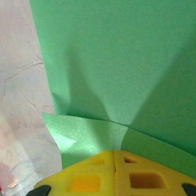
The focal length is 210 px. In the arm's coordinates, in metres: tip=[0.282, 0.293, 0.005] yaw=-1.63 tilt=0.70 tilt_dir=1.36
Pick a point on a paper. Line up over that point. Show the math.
Paper: pixel (158, 33)
Spot straight below the gripper: (118, 160)
Error right in the image: about 0.018 m
Error up in the image: about 0.057 m
Image right, in the arm's axes = (cos(yaw), sin(yaw)) = (cos(-1.63), sin(-1.63)) = (-0.059, -0.998)
Image up, in the arm's axes = (-sin(yaw), cos(yaw)) = (0.998, -0.059)
Move = error right * image right + error up * image up = 0.018 * (-0.059, -0.998) + 0.057 * (0.998, -0.059) = (0.056, -0.021) m
Goal = tip + move = (0.282, 0.293) + (0.056, -0.021) = (0.338, 0.272) m
Distance to move = sqrt(0.056^2 + (-0.021)^2) = 0.060 m
Lined up already (within 0.02 m)? 0.060 >= 0.02, so no
